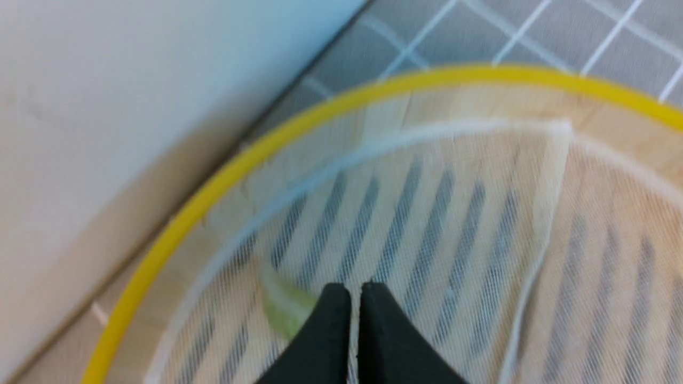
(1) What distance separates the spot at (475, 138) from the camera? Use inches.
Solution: About 7.7 inches from the camera.
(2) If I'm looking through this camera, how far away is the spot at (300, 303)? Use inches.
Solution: 6.8 inches from the camera.
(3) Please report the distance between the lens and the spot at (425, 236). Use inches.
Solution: 7.3 inches.
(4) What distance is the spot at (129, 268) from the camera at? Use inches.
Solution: Approximately 8.0 inches.
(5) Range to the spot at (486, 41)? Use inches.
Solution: That's 10.4 inches.
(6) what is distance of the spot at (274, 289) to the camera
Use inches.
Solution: The depth is 6.9 inches.
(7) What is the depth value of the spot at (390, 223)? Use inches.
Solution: 7.3 inches, roughly.
